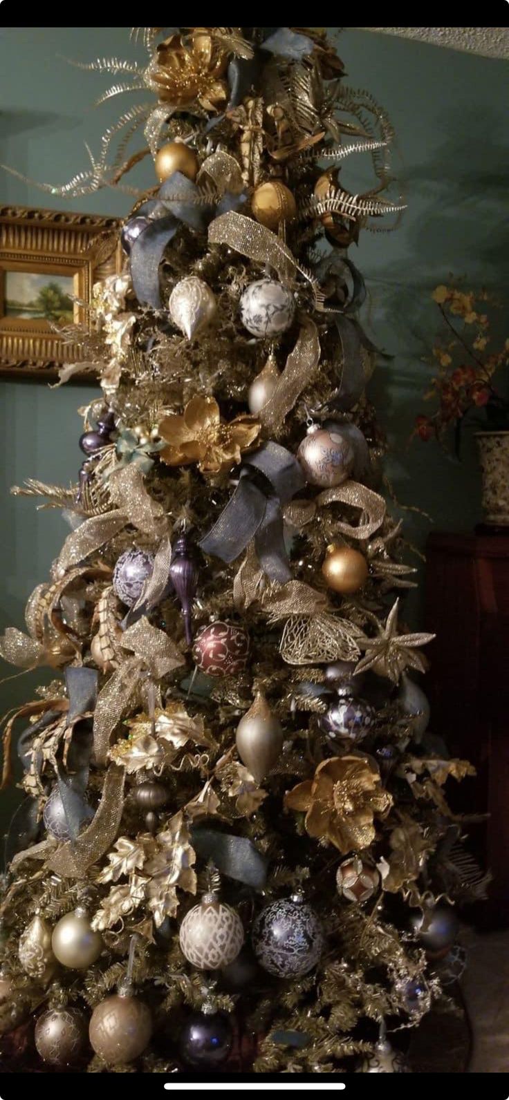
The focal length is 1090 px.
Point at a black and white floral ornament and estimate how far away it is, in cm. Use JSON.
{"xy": [288, 937], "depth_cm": 142.8}
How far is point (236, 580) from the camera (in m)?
1.490
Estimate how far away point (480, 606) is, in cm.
194.8
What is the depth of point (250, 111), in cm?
153.0
